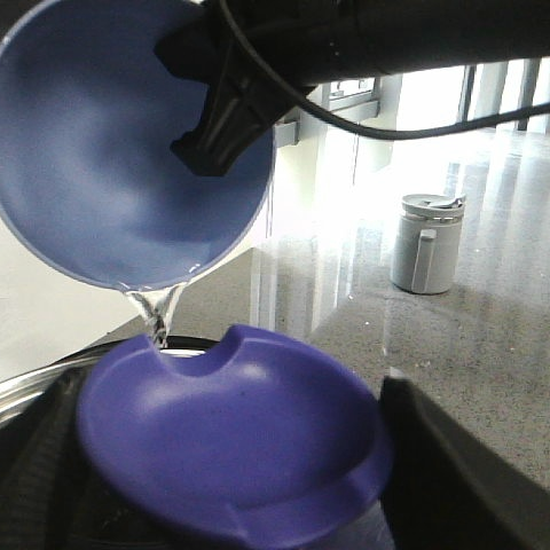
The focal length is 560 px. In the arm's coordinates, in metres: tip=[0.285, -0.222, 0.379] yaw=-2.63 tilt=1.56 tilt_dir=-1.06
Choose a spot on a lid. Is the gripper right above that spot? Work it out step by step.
Lid: pixel (227, 447)
Going straight down, the gripper lands at: (237, 423)
Offset right in the image ≈ -0.002 m
Offset up in the image ≈ -0.006 m
Image right, in the arm's axes = (cos(yaw), sin(yaw)) = (cos(-2.63), sin(-2.63)) = (-0.872, -0.490)
Image up, in the arm's axes = (-sin(yaw), cos(yaw)) = (0.490, -0.872)
Move = offset right · image right + offset up · image up = -0.002 · (-0.872, -0.490) + (-0.006) · (0.490, -0.872) = (-0.001, 0.006) m
Target = tip + move = (0.285, -0.222) + (-0.001, 0.006) = (0.284, -0.216) m
Distance to move = √((-0.001)² + 0.006²) = 0.006 m
Lined up (within 0.02 m)? 0.006 < 0.02, so yes
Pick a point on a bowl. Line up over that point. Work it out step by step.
Bowl: pixel (101, 149)
Going straight down, the gripper lands at: (237, 423)
Offset right in the image ≈ -0.071 m
Offset up in the image ≈ 0.209 m
Image right, in the arm's axes = (cos(yaw), sin(yaw)) = (cos(-2.63), sin(-2.63)) = (-0.872, -0.490)
Image up, in the arm's axes = (-sin(yaw), cos(yaw)) = (0.490, -0.872)
Move = offset right · image right + offset up · image up = -0.071 · (-0.872, -0.490) + 0.209 · (0.490, -0.872) = (0.164, -0.147) m
Target = tip + move = (0.285, -0.222) + (0.164, -0.147) = (0.449, -0.369) m
Distance to move = √(0.164² + (-0.147)²) = 0.220 m
Already lined up (within 0.02 m)? 0.220 ≥ 0.02, so no
